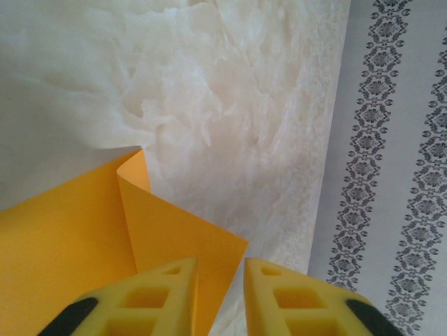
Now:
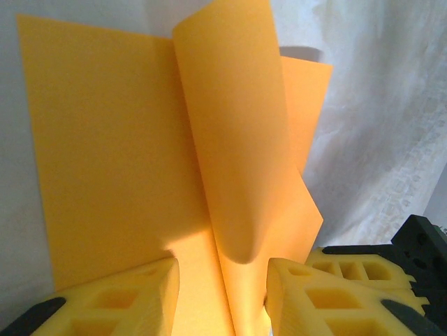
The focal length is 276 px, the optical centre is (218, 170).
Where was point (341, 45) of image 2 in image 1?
[175, 159]
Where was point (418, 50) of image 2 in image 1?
[250, 143]
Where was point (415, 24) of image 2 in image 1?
[240, 129]
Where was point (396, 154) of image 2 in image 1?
[258, 211]
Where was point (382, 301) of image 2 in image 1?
on the gripper
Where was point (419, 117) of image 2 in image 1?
[271, 182]
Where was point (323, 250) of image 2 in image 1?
on the gripper
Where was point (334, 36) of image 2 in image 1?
[168, 156]
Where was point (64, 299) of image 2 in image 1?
on the gripper
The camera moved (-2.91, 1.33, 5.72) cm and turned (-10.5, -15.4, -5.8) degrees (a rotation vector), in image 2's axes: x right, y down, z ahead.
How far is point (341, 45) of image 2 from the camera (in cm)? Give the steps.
Same point in image 1: (175, 159)
Lens distortion: small
Corrected for the turn = (175, 159) rotated by (10.5, 15.4, 5.8) degrees = (254, 107)
Parallax in x = 254 − 341 = -87 px
Pixels from centre = 254 − 218 = 36 px
Depth = (focal length × move right − pixels from centre × move ahead) ÷ parallax = (276 × (-2.91) − 36 × 5.72) ÷ (-87) = (-803.16 − 205.92) ÷ (-87) = -1009.08 ÷ (-87) = 11.6 cm
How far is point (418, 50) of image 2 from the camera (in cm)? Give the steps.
Same point in image 1: (250, 143)
Lens distortion: small
Corrected for the turn = (250, 143) rotated by (10.5, 15.4, 5.8) degrees = (338, 94)
Parallax in x = 338 − 418 = -80 px
Pixels from centre = 338 − 218 = 120 px
Depth = (focal length × move right − pixels from centre × move ahead) ÷ parallax = (276 × (-2.91) − 120 × 5.72) ÷ (-80) = (-803.16 − 686.4) ÷ (-80) = -1489.56 ÷ (-80) = 18.6 cm
